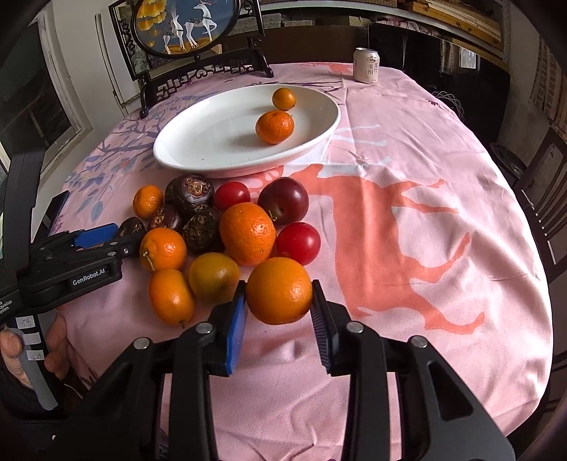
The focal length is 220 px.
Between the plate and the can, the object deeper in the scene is the can.
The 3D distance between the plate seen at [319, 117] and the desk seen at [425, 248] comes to 8.4 inches.
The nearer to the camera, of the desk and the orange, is the orange.
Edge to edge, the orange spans 1.3 inches.
